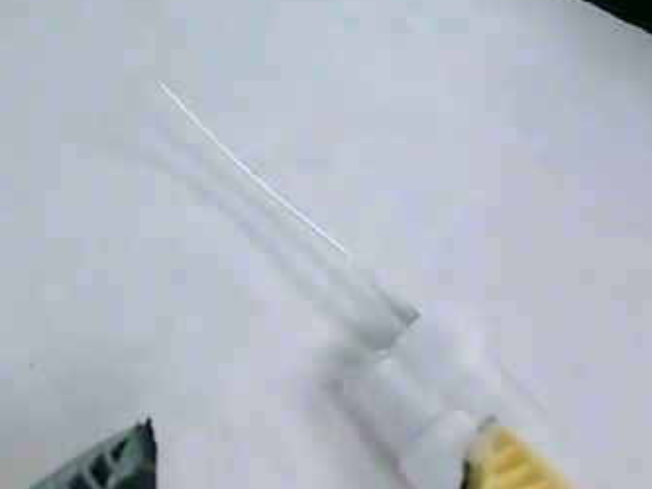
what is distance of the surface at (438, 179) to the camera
I'd say 321 mm.
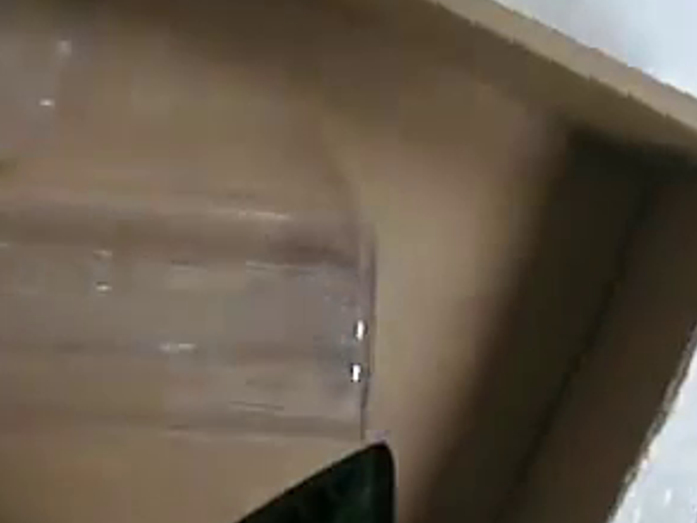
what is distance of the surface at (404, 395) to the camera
I'd say 217 mm.
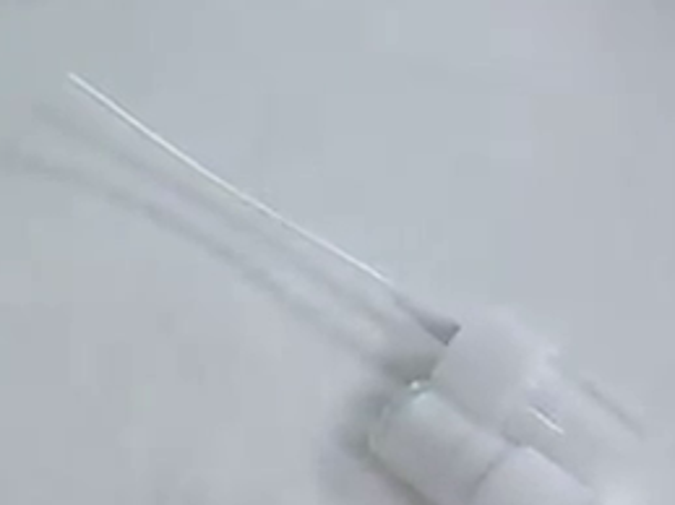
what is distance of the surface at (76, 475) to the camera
I'd say 224 mm.
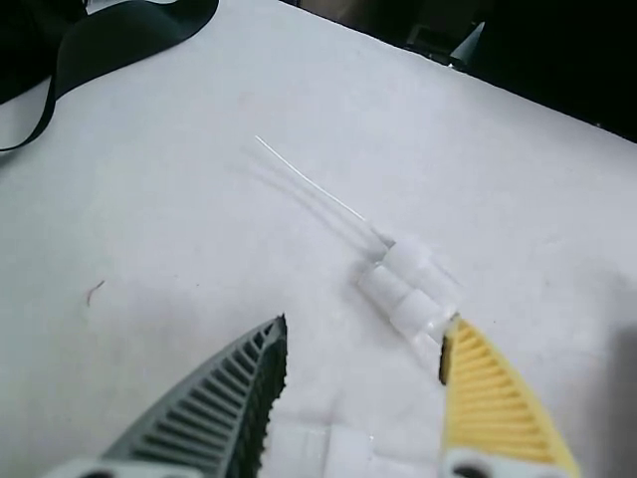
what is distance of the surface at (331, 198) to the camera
I'd say 283 mm.
